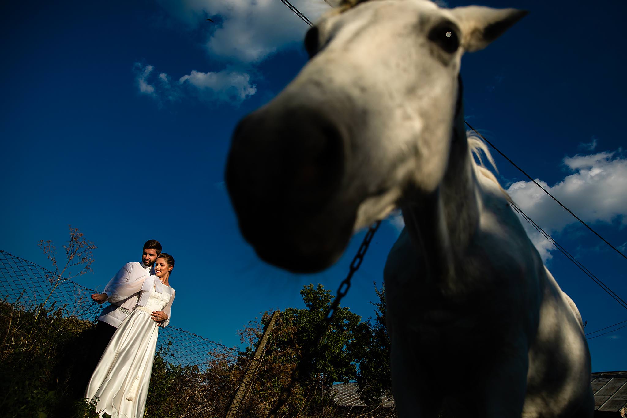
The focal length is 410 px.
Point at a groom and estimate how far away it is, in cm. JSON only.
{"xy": [125, 304], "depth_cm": 356.7}
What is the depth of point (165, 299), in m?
3.840
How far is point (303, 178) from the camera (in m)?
0.725
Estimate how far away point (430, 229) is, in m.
1.336
